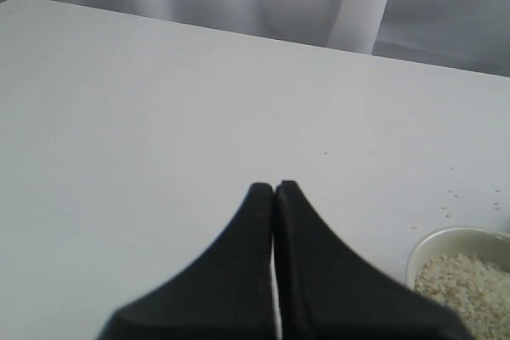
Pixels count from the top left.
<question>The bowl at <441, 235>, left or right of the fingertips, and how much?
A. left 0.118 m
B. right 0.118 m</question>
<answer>B</answer>
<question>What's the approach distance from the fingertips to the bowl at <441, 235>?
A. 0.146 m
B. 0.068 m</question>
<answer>A</answer>
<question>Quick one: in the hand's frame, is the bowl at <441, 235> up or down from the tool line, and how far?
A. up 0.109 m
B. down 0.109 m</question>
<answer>B</answer>
